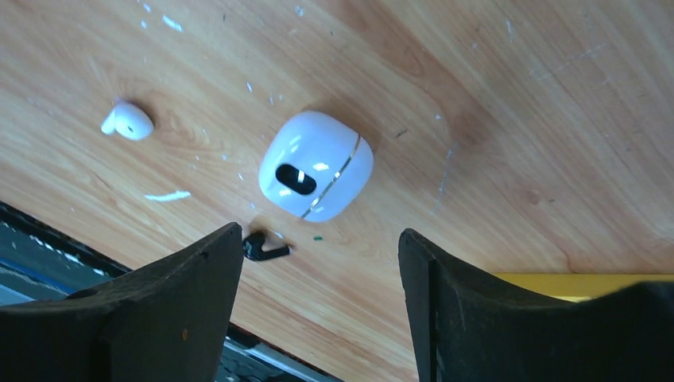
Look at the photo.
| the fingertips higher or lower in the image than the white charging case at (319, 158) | lower |
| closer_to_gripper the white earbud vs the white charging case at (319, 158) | white charging case |
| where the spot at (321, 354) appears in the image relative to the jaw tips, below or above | below |
